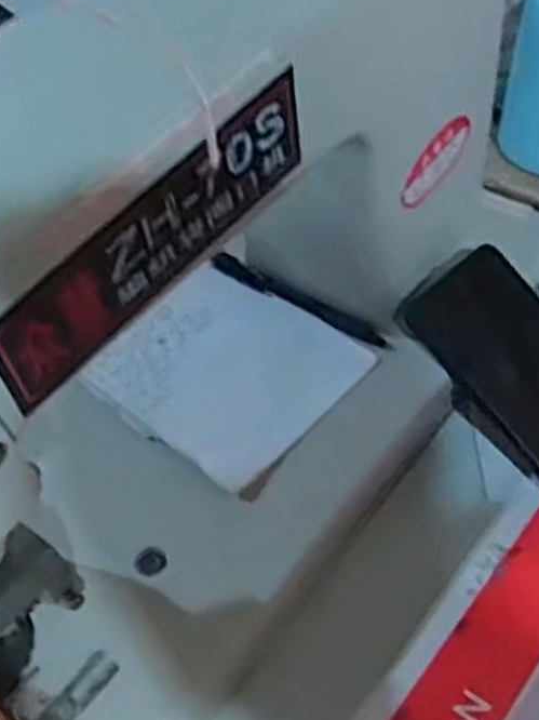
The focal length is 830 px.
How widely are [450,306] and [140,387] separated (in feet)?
0.630

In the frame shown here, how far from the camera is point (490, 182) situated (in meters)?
0.666

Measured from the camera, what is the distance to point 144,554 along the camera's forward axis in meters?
0.451

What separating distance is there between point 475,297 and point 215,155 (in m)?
0.221

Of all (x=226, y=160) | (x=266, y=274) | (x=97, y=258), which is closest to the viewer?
(x=97, y=258)

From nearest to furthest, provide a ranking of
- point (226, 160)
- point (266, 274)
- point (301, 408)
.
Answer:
point (226, 160) < point (301, 408) < point (266, 274)

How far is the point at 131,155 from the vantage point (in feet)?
0.977

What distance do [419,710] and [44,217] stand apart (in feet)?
1.059

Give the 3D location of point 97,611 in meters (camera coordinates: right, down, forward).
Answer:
(-0.092, 0.134, 0.431)

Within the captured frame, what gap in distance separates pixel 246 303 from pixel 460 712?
0.929 feet

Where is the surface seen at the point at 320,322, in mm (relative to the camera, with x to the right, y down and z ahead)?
(32, -22, 539)

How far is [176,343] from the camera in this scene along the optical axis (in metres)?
0.534

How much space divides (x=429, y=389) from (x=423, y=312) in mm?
46

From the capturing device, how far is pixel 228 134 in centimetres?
33.3

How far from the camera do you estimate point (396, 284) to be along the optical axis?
533 mm

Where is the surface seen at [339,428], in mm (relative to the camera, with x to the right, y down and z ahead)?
(42, 41, 491)

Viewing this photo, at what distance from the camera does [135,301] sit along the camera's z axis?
1.083ft

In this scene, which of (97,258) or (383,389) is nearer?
(97,258)

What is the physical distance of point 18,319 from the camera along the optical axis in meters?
0.285

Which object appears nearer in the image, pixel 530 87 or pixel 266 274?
pixel 266 274

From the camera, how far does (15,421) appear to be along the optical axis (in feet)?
0.993

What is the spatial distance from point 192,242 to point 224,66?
63 millimetres

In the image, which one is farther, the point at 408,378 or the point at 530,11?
the point at 530,11
